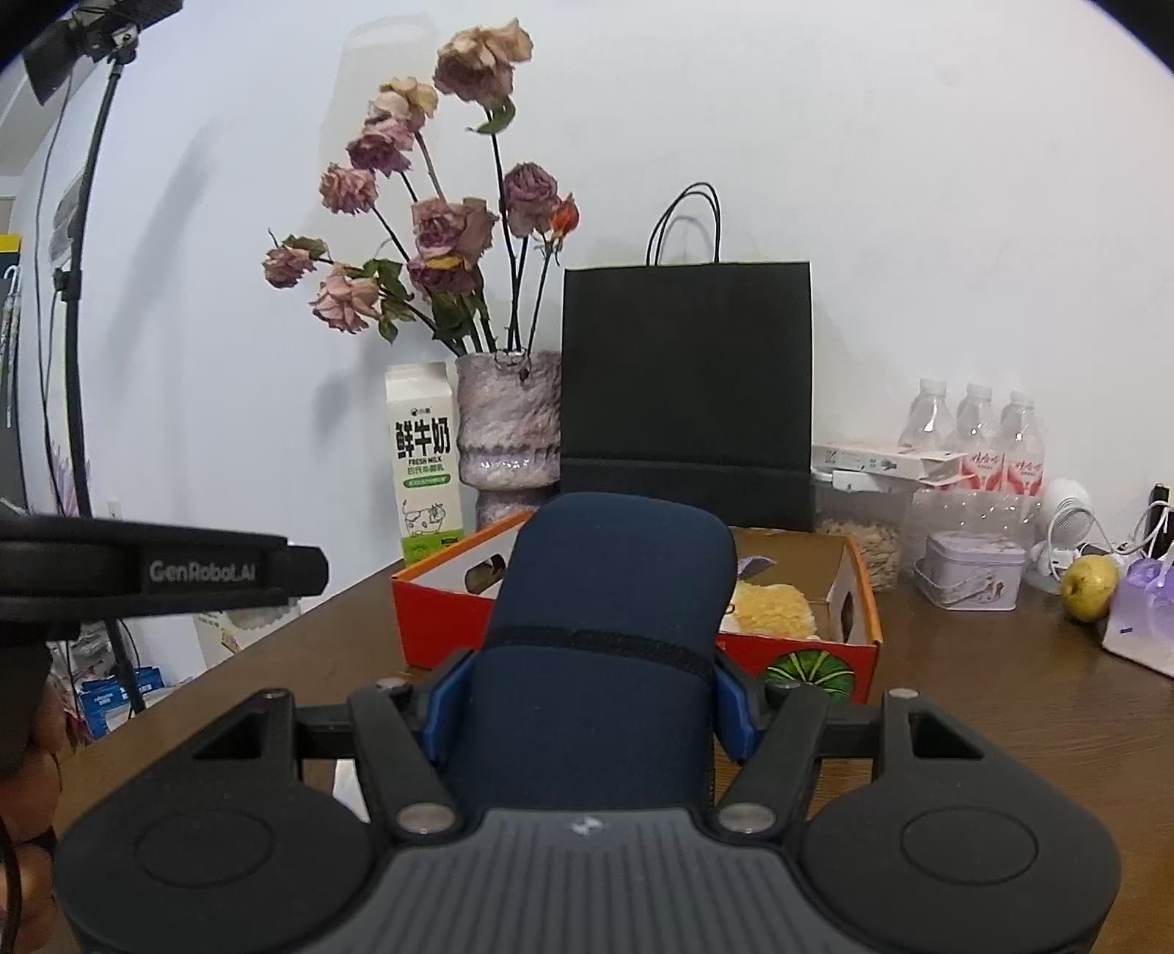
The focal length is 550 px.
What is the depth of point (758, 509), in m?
0.51
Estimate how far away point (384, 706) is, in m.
0.09
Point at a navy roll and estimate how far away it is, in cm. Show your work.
Pixel: (593, 671)
Opposite edges: (483, 648), (711, 675)
Size in the image = sqrt((711 - 483)^2 + (675 - 648)^2) = 230 px
Physical size: about 5.1 cm
Depth = focal length * physical size / size in the image = 550 * 5.1 / 230 = 12.2 cm
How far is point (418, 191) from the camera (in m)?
0.65
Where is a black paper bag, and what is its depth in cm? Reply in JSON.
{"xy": [687, 365], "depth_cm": 50.4}
